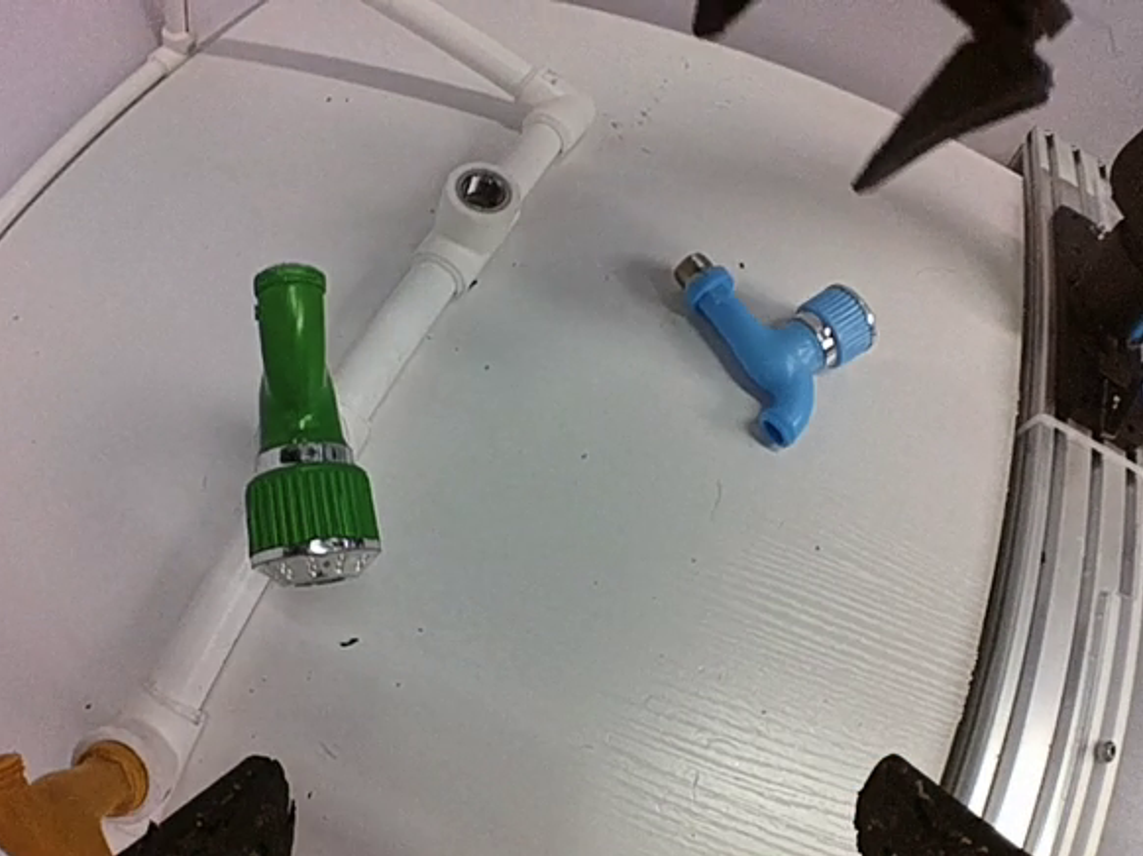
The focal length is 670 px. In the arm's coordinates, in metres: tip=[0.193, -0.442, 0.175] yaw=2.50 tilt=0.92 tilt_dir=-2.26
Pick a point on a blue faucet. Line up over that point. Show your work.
Blue faucet: pixel (829, 332)
Where the gripper would land: (552, 785)
Gap right in the image ≈ 0.131 m
Gap up in the image ≈ 0.200 m
Image right, in the arm's axes = (cos(yaw), sin(yaw)) = (cos(2.50), sin(2.50)) = (-0.801, 0.598)
Image up, in the arm's axes = (-sin(yaw), cos(yaw)) = (-0.598, -0.801)
Move = gap right * image right + gap up * image up = 0.131 * (-0.801, 0.598) + 0.200 * (-0.598, -0.801) = (-0.225, -0.082) m
Goal = tip + move = (0.193, -0.442) + (-0.225, -0.082) = (-0.032, -0.524) m
Length of the move = sqrt((-0.225)^2 + (-0.082)^2) = 0.239 m
Already lined up (within 0.02 m)? 0.239 >= 0.02, so no
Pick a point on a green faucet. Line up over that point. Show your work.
Green faucet: pixel (311, 499)
Where the gripper would land: (552, 785)
Gap right in the image ≈ -0.070 m
Gap up in the image ≈ 0.072 m
Image right, in the arm's axes = (cos(yaw), sin(yaw)) = (cos(2.50), sin(2.50)) = (-0.801, 0.598)
Image up, in the arm's axes = (-sin(yaw), cos(yaw)) = (-0.598, -0.801)
Move = gap right * image right + gap up * image up = -0.070 * (-0.801, 0.598) + 0.072 * (-0.598, -0.801) = (0.013, -0.100) m
Goal = tip + move = (0.193, -0.442) + (0.013, -0.100) = (0.206, -0.542) m
Length of the move = sqrt(0.013^2 + (-0.100)^2) = 0.101 m
Already lined up (within 0.02 m)? 0.101 >= 0.02, so no
